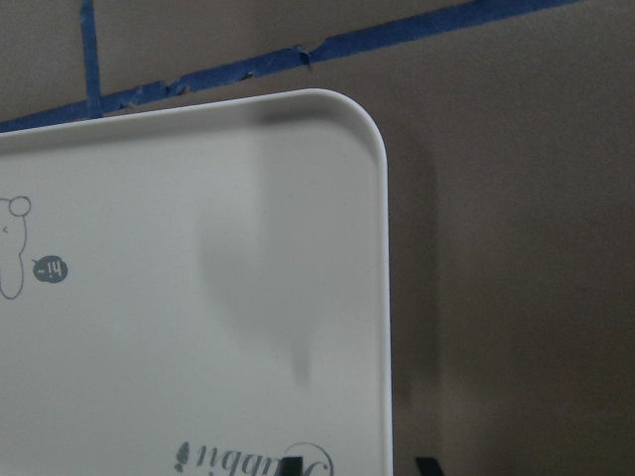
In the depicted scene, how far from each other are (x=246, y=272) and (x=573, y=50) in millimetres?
164

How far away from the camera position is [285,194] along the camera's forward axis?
21.2cm

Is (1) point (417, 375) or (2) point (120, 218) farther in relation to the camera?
(2) point (120, 218)

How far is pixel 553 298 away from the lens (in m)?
0.175

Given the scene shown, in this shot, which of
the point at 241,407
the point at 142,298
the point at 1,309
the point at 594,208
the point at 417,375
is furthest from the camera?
the point at 1,309

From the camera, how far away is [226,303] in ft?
0.736

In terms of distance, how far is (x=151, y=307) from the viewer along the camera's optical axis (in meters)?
0.240

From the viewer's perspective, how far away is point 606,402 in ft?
0.554

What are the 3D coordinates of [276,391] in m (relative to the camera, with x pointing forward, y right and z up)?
(0.215, -0.020, -0.073)

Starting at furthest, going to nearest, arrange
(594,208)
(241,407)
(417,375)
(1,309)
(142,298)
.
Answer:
(1,309), (142,298), (241,407), (417,375), (594,208)

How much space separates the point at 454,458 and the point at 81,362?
0.203 meters

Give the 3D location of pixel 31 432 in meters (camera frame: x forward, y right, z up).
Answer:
(0.273, -0.172, -0.118)

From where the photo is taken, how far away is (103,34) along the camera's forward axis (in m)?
0.252

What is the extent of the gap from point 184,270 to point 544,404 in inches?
6.76

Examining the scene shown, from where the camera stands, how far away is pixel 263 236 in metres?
0.216

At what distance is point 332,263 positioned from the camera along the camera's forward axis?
0.669 feet

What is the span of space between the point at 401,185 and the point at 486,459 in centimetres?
11.6

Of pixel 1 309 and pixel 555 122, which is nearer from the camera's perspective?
pixel 555 122

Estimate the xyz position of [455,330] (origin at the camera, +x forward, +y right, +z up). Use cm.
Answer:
(18.7, 5.6, -3.9)

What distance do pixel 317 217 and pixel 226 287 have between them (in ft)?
0.192

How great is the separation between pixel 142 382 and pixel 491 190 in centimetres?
19.8

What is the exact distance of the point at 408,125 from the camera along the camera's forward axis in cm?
19.2

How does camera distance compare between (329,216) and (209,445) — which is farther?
(209,445)
